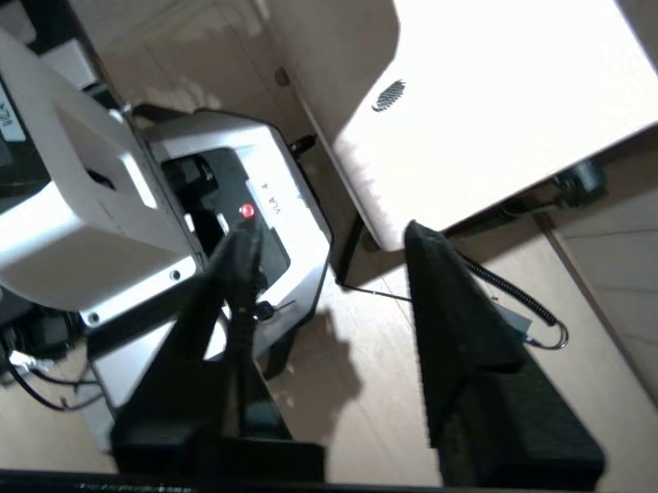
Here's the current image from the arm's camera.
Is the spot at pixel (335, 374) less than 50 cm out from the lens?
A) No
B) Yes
A
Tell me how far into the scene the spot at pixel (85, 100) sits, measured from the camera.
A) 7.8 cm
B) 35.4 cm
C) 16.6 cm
B
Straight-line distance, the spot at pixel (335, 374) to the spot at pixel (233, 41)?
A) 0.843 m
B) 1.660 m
A
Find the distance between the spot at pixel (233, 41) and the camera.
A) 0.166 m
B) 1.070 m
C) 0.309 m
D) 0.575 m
B
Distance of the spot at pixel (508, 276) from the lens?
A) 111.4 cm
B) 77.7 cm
A
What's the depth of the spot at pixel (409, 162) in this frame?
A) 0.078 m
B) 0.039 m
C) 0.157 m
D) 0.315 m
D
